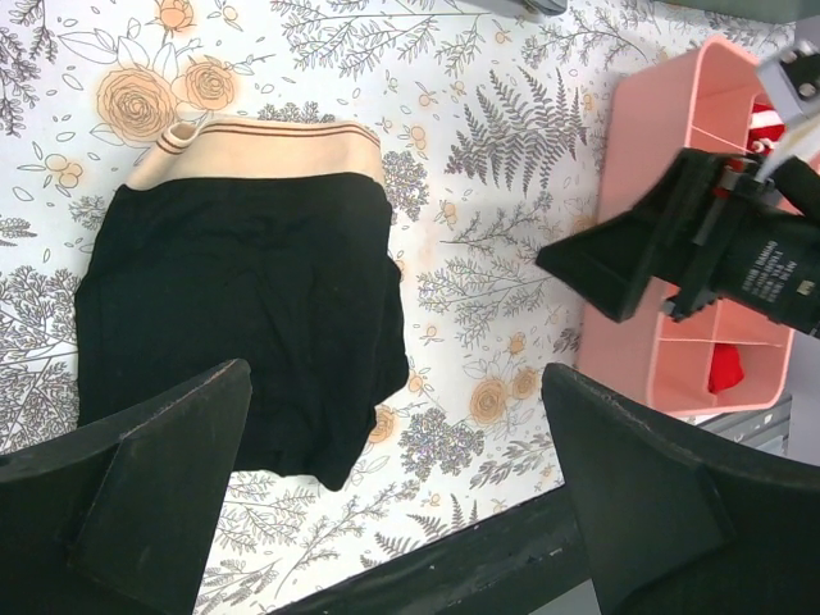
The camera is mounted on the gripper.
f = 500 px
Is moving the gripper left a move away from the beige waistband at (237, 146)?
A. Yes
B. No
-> B.
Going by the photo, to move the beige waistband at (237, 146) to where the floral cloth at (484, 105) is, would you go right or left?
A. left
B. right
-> B.
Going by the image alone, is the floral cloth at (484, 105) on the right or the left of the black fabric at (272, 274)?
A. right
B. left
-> A.
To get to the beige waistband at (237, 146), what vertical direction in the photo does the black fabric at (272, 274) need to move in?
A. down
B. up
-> B.
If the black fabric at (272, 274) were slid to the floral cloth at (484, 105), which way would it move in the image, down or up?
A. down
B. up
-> B.
